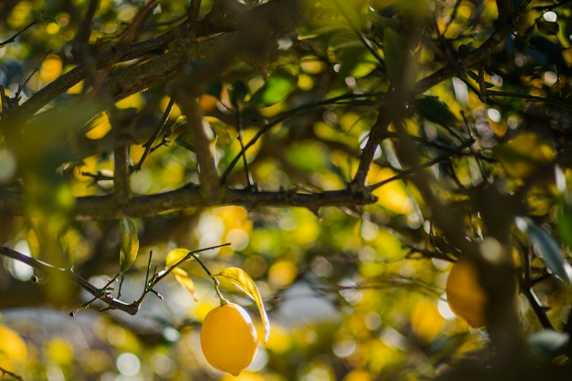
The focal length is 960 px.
How far from the camera would you say the yellow leaf at pixel (249, 291) is? (in inches)
The camera's distance to the yellow leaf at pixel (249, 291) comes out to 36.5 inches.

